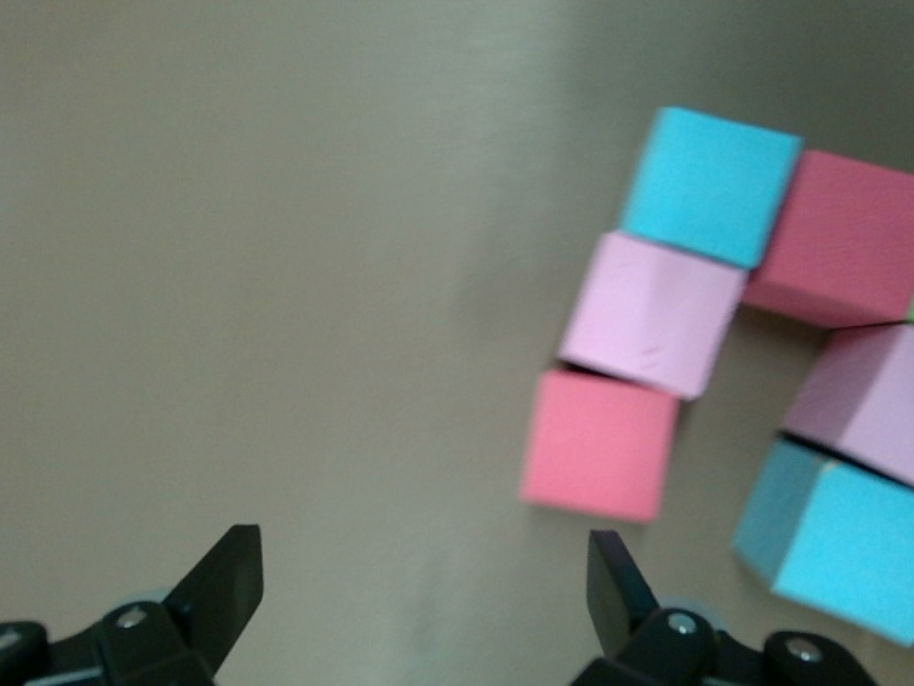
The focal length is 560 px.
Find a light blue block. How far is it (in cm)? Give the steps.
Location: (711, 179)
Endpoints: (641, 163), (779, 205)
Size in the image = √((779 - 641)² + (205 - 163)²) = 144 px
True size ≈ 6.2 cm
Distance from the camera = focal length × true size / size in the image = 560 × 6.2 / 144 = 24.1 cm
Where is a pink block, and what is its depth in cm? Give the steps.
Location: (601, 432)
Endpoints: (529, 433), (666, 458)
Size in the image = √((666 - 529)² + (458 - 433)²) = 139 px
True size ≈ 6.1 cm
Distance from the camera = focal length × true size / size in the image = 560 × 6.1 / 139 = 24.6 cm
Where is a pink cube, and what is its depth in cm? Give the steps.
Location: (654, 307)
Endpoints: (582, 291), (721, 338)
Size in the image = √((721 - 582)² + (338 - 291)²) = 147 px
True size ≈ 6.6 cm
Distance from the camera = focal length × true size / size in the image = 560 × 6.6 / 147 = 25.1 cm
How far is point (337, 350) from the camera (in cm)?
33.1
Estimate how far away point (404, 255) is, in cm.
32.6
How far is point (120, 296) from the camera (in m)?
0.353
